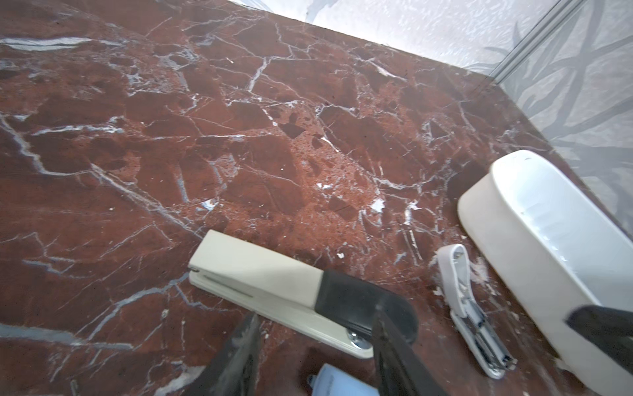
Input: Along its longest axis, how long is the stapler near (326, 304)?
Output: 0.140 meters.
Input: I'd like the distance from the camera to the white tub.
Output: 0.209 meters.
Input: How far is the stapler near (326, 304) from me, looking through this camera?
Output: 0.130 meters.
